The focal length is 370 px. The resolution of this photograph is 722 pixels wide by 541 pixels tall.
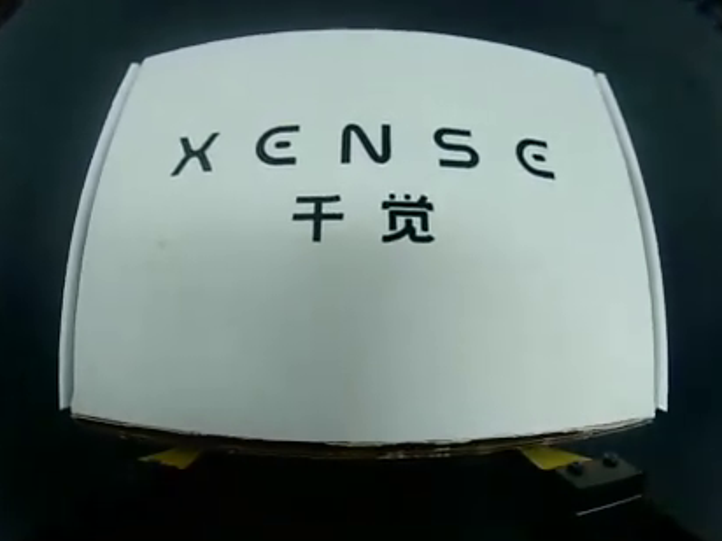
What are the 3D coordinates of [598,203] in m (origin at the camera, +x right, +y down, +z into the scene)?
(0.081, -0.025, 0.107)

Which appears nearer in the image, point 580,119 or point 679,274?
point 580,119

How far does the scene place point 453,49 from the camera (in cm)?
12.0

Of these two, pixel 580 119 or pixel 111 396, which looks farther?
pixel 580 119

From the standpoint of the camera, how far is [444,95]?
0.114 meters

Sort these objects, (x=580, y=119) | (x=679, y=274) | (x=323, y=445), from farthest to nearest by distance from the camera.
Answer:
1. (x=679, y=274)
2. (x=580, y=119)
3. (x=323, y=445)

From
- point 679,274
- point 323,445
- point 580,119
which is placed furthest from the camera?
point 679,274

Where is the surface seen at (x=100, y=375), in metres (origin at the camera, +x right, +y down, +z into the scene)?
(-0.083, 0.031, 0.093)

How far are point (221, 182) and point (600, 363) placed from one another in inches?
5.06

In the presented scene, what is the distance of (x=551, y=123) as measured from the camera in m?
0.113

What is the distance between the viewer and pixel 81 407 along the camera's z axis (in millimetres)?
90

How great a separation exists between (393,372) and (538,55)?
0.449 feet

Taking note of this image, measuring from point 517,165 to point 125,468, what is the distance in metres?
0.144

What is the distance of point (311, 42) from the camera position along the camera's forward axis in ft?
0.394

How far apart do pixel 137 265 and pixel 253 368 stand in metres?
0.051

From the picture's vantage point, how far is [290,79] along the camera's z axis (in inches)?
4.55

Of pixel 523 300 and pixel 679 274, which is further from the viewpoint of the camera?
pixel 679 274

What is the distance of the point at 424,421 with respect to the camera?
8.9 cm

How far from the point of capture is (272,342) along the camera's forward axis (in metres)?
0.094

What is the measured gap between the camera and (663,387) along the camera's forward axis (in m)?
0.093

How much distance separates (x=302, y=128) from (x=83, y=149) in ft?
0.491

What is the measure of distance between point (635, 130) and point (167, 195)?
0.797 ft

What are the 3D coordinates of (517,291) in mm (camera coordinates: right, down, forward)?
(44, 5, 98)
